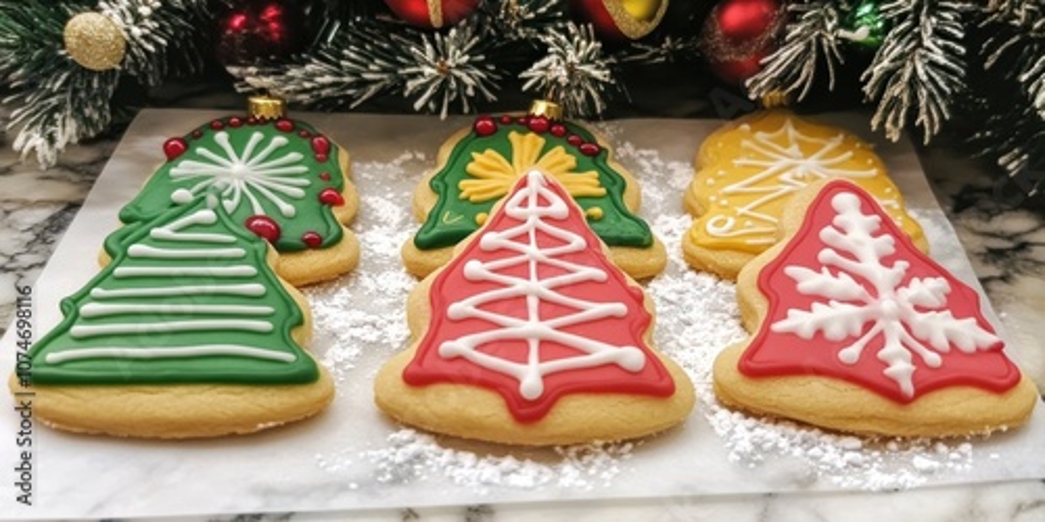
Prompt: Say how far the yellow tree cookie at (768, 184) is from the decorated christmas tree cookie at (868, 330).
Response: 8.5 cm

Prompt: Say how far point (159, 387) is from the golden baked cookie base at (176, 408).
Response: 0.8 cm

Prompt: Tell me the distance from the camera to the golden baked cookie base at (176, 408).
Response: 47.6 cm

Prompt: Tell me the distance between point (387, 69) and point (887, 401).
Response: 19.0 cm

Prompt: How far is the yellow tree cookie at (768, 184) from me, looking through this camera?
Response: 58.0 cm

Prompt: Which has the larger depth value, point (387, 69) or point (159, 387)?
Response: point (387, 69)

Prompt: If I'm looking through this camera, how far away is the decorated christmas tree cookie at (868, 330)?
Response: 50.7 cm

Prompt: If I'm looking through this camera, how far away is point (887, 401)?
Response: 49.1 cm

